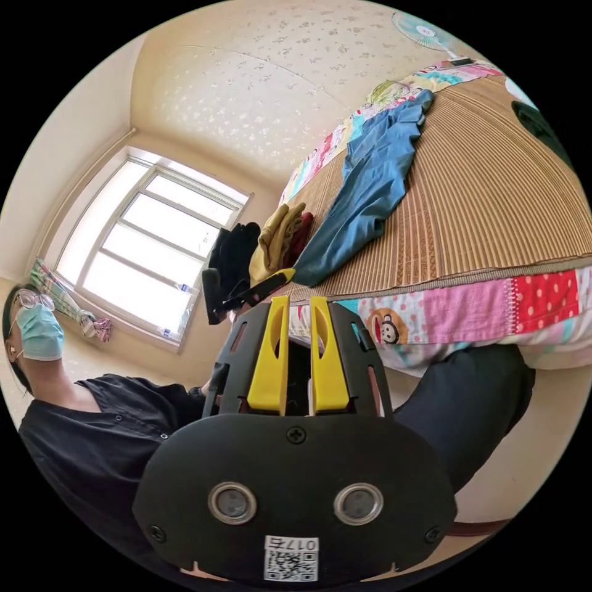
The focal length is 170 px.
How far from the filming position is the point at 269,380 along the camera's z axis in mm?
66

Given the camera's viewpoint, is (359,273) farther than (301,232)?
No

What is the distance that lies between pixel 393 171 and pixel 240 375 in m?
0.449

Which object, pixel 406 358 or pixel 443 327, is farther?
pixel 406 358

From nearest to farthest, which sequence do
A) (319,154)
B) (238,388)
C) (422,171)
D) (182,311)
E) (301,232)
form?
(238,388)
(422,171)
(301,232)
(319,154)
(182,311)

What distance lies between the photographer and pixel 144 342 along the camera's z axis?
1.178 meters

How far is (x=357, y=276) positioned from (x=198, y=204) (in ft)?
7.167

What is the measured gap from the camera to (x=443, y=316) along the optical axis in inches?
6.38

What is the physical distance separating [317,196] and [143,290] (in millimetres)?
1757

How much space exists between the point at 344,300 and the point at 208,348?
1.524 meters

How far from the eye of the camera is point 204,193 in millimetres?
1705

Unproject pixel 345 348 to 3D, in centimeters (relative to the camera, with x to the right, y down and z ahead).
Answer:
(2.4, 2.3, 7.9)

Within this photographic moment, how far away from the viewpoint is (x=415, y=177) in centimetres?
24.9

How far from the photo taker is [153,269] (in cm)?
137.8

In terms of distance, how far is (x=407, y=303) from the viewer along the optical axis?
206mm

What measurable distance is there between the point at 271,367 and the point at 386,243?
0.973ft

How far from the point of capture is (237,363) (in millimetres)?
72

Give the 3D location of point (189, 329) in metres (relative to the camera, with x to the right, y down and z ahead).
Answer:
(-0.972, 0.261, 1.397)

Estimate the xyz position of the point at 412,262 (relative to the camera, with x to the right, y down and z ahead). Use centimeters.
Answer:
(17.2, -5.6, 21.4)

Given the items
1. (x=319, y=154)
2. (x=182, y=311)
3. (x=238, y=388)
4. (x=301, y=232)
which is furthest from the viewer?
(x=182, y=311)

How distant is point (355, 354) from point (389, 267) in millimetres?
227

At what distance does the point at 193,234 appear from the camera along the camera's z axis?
1.612 meters

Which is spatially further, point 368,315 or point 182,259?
point 182,259
